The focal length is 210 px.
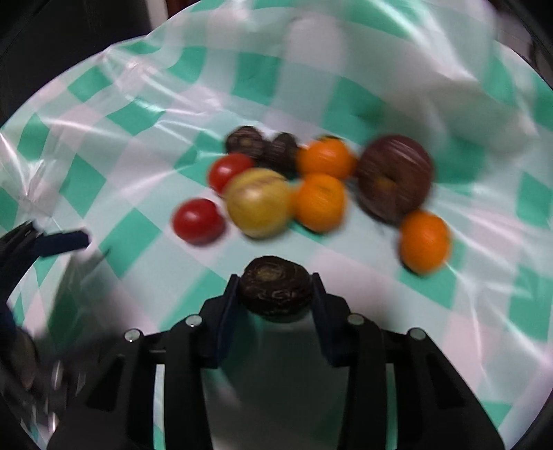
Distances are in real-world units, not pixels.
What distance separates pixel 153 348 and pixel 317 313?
74 mm

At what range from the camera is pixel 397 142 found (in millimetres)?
121

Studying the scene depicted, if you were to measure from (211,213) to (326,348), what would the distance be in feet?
0.353

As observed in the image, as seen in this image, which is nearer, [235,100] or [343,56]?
[343,56]

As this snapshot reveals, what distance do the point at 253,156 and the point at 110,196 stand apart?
162 millimetres

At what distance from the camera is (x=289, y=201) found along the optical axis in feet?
0.431

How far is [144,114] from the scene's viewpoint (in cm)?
18.3

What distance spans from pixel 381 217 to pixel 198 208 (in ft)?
0.458

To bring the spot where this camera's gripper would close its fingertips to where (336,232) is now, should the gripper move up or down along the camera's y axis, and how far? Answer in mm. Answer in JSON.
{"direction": "up", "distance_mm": 33}

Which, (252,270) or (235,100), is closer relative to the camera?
(252,270)

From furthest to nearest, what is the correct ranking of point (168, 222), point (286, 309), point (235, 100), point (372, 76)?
point (235, 100) > point (168, 222) > point (372, 76) > point (286, 309)

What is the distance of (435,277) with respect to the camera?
0.126 m

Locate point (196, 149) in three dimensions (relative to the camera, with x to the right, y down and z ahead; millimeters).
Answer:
(-85, -82, 203)

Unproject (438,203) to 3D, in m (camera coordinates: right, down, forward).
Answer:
(0.142, -0.021, 0.149)

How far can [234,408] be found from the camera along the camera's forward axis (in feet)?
0.287

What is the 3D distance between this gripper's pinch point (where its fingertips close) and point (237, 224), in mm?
47

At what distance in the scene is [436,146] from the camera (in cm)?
12.6

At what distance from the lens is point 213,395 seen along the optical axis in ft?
0.303

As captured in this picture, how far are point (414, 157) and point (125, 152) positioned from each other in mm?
256

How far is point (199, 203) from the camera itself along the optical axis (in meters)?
0.141

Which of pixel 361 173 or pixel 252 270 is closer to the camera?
pixel 252 270

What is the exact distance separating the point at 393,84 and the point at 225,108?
0.576 ft

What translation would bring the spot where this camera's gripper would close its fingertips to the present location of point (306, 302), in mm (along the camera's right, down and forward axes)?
(13, 1, -26)

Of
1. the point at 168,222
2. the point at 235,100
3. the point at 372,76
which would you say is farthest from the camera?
the point at 235,100

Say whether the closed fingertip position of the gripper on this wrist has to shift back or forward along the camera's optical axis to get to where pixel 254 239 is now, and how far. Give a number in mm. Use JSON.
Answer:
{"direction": "forward", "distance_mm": 26}

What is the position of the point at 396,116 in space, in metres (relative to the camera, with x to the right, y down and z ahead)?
(0.093, -0.088, 0.133)

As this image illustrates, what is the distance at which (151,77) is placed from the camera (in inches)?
7.30
